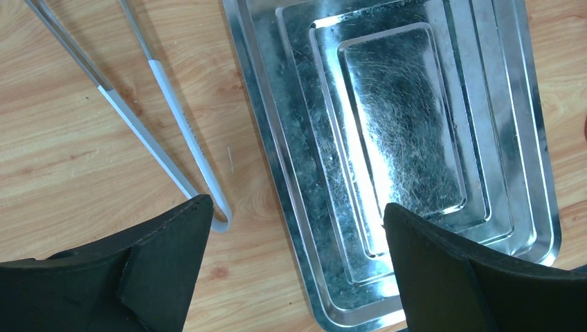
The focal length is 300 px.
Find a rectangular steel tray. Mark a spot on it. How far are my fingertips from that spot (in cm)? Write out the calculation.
Where the fingertips would meet: at (297, 206), depth ≈ 14.9 cm
Rectangular steel tray: at (392, 86), depth ≈ 26.9 cm
Forward = object depth − fingertip depth = 26.9 − 14.9 = 12.0 cm
Right of the fingertips ≈ 8.5 cm
Down from the fingertips ≈ -9.3 cm
Total distance = √(forward² + right² + down²) = √(12.0² + 8.5² + (-9.3)²) = 17.4 cm
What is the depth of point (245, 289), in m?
0.28
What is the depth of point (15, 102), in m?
0.24
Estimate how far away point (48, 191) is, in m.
0.25
